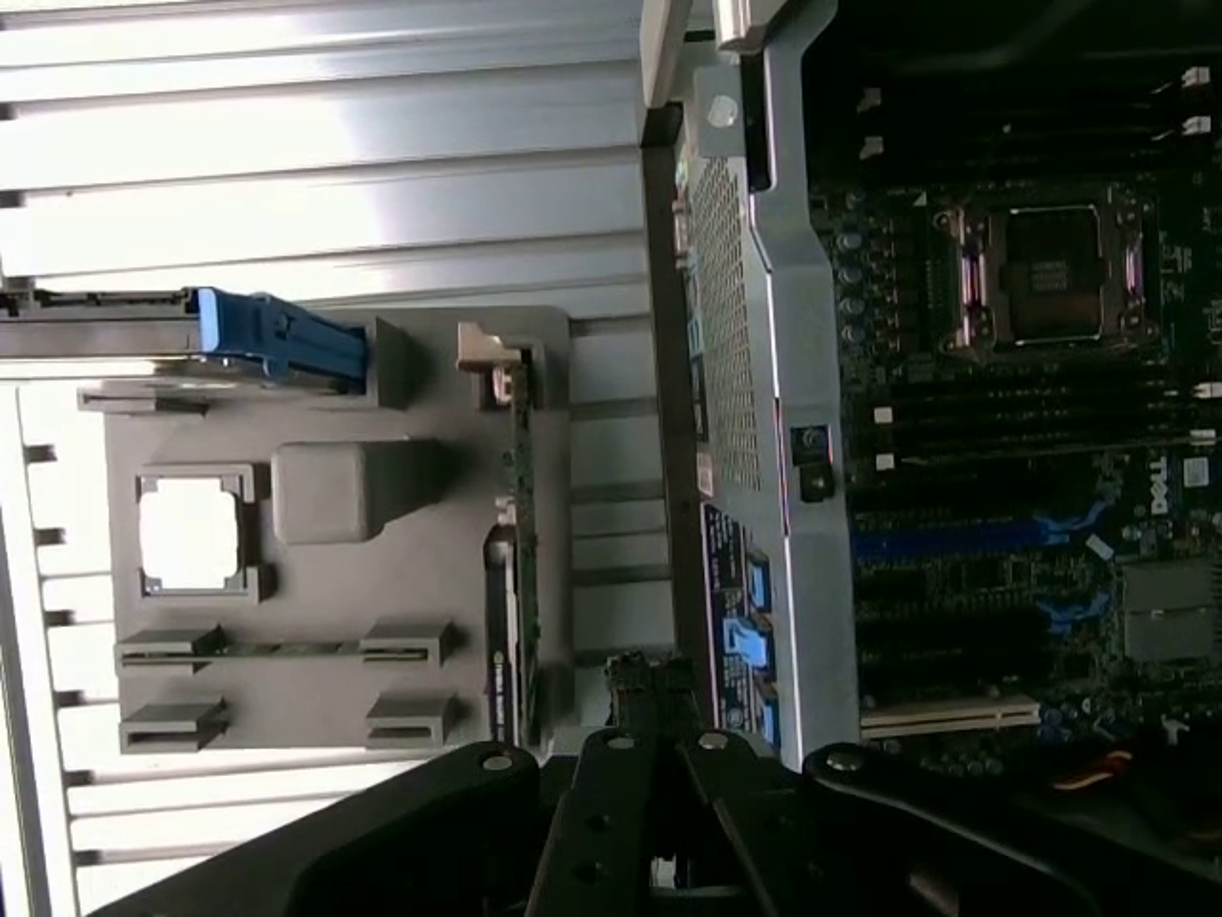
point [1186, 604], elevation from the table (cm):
2.1
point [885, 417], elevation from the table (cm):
3.5
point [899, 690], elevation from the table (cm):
1.5
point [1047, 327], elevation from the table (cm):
1.8
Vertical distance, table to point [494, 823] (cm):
26.3
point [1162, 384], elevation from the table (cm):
1.6
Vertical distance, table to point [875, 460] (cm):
2.1
